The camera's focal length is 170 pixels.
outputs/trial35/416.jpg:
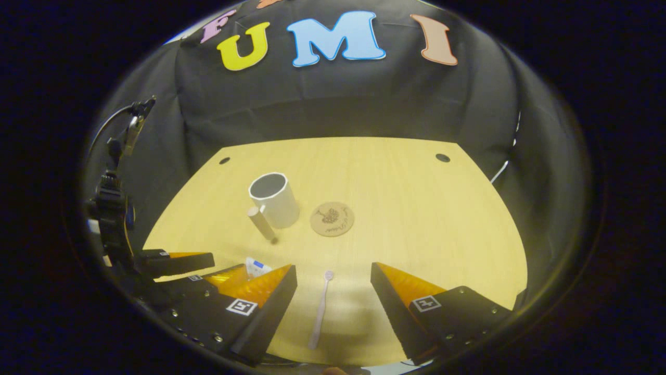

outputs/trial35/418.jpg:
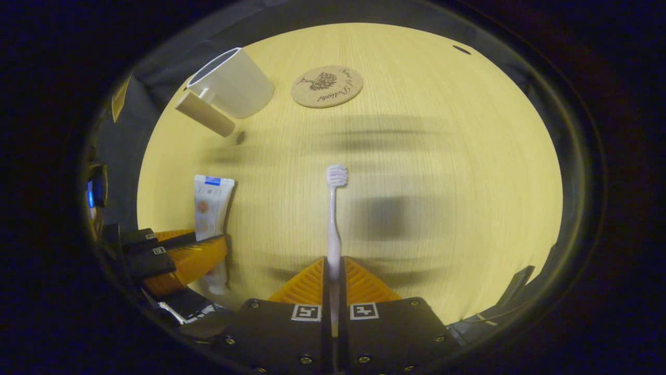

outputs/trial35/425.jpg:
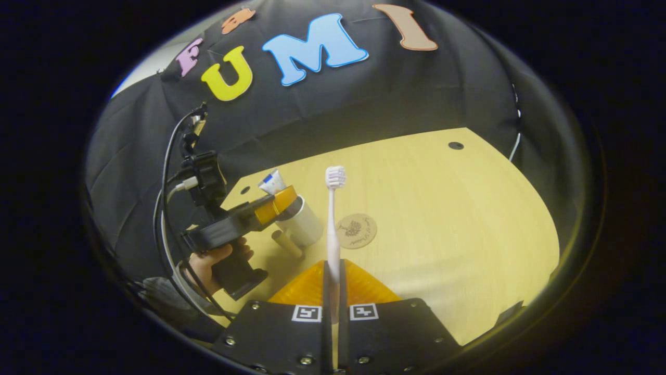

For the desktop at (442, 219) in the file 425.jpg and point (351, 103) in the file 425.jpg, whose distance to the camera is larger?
point (351, 103) in the file 425.jpg
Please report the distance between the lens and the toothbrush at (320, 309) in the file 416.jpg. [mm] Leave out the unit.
195
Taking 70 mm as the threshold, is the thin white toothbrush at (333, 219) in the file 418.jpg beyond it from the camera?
Yes
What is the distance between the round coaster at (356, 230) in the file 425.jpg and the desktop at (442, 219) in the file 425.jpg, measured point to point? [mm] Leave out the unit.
179
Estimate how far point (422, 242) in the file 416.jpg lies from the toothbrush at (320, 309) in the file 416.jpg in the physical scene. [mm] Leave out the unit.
222
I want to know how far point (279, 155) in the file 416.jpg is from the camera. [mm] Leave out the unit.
598
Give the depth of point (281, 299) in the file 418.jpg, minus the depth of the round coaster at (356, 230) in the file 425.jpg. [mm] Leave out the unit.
-251
